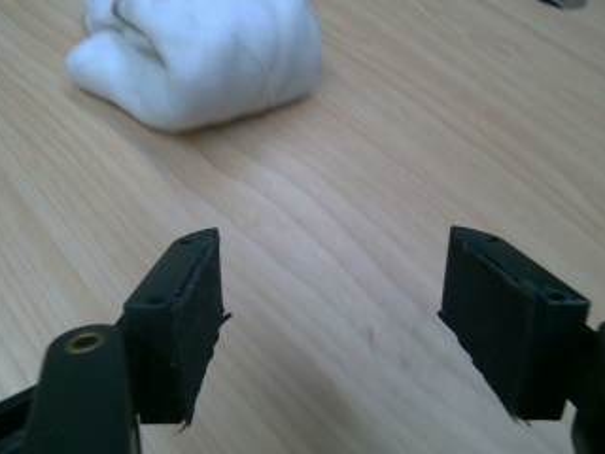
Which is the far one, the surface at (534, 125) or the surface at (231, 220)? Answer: The surface at (534, 125)
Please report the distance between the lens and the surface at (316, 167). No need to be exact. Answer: 19 centimeters
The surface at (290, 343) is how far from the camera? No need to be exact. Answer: 15 centimeters
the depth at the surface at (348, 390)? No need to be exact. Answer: 14 centimeters
